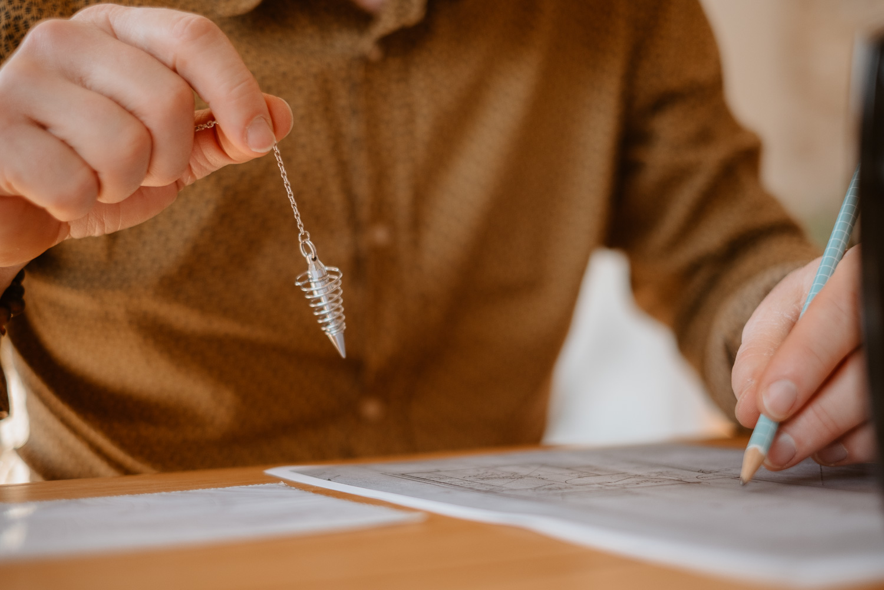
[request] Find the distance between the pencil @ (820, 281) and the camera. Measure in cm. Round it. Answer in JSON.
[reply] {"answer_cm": 33}
